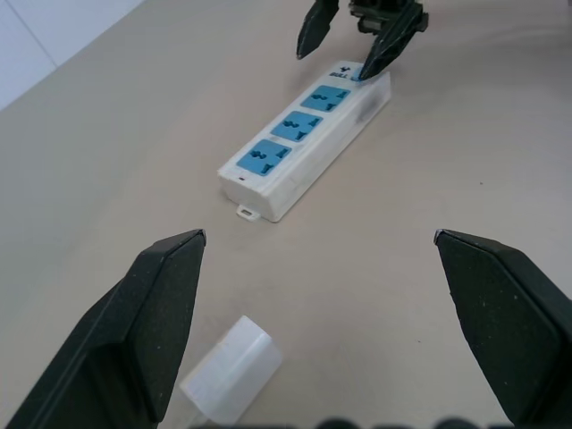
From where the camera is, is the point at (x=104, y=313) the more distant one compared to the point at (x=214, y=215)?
no
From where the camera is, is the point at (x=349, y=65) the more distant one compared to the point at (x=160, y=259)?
yes
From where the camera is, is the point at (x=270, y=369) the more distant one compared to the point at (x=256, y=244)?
no
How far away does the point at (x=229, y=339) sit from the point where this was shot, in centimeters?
19.5 centimetres
